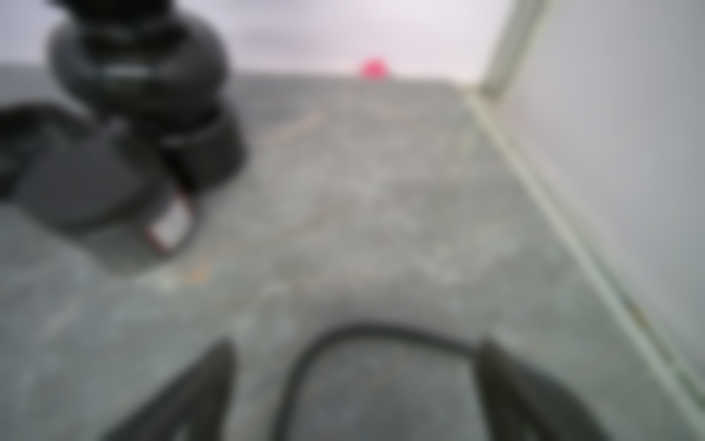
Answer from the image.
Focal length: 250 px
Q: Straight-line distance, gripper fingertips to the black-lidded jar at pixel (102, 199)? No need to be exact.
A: 161 mm.
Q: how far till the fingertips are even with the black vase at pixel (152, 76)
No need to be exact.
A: 109 mm.
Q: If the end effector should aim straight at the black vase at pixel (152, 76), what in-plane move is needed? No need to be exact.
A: Left 126 mm and up 92 mm.
